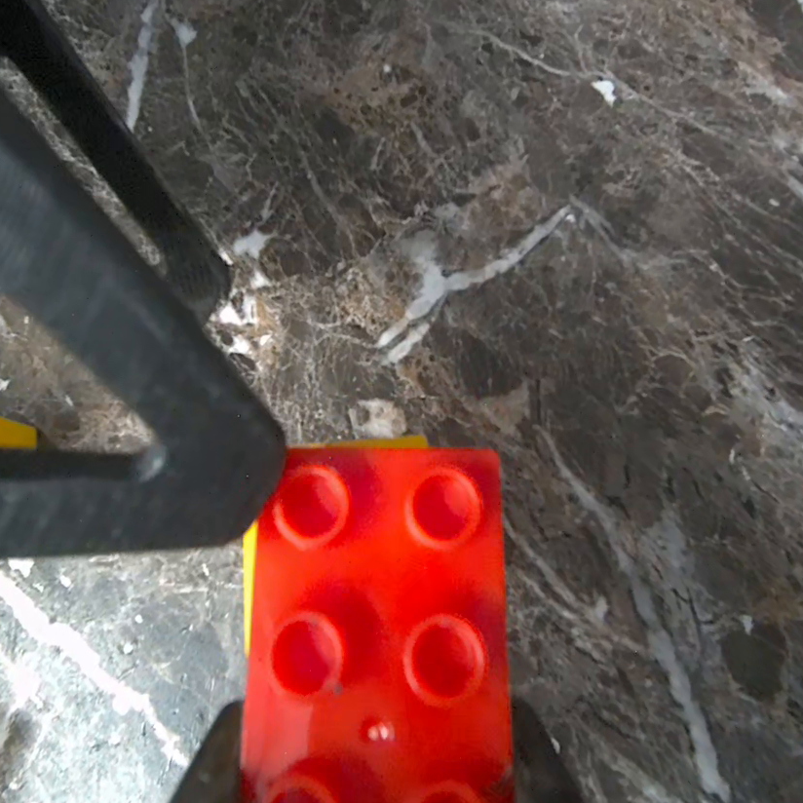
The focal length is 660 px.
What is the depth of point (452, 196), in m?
0.204
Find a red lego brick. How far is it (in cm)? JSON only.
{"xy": [376, 699], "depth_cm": 7.5}
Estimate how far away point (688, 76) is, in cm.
20.7
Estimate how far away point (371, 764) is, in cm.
7.3
